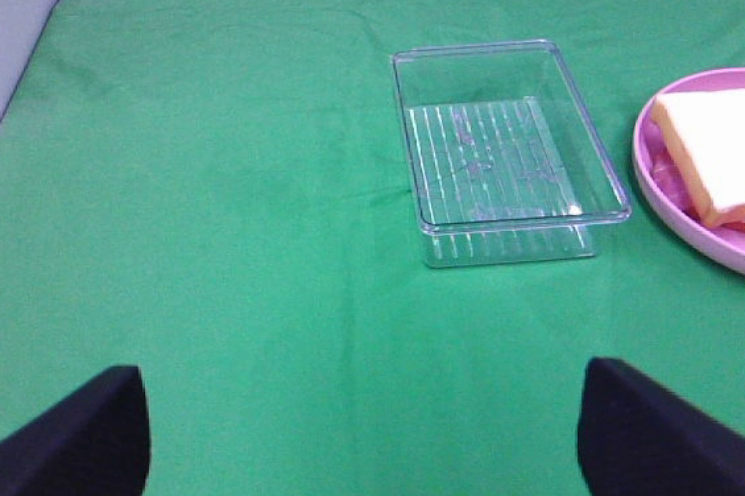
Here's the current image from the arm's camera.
The sandwich seen at (733, 147) lies to the gripper's right.
The approach depth from the fingertips to the pink plate seen at (681, 219) is about 0.305 metres.
The forward distance from the fingertips along the gripper's axis to the sandwich seen at (733, 147) is 0.339 metres.
Relative to the end effector, the pink plate seen at (681, 219) falls on the right.
